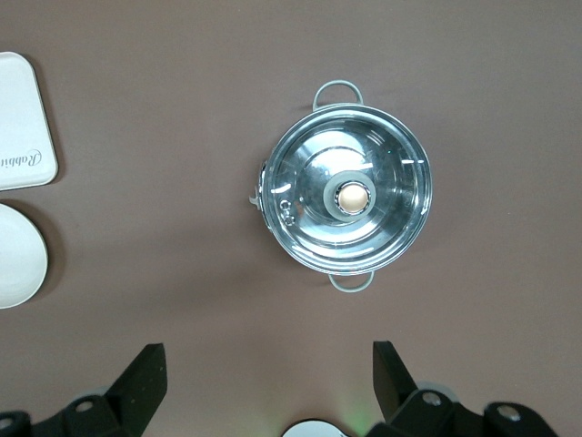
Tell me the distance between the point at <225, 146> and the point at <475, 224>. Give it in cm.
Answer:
47.0 cm.
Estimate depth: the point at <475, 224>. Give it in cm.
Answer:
63.6 cm.
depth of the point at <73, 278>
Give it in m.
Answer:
0.659 m.
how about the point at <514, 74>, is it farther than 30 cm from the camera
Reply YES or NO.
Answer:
YES.
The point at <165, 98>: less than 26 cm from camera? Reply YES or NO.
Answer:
NO.
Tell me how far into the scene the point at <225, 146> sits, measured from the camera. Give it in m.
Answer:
0.614 m.
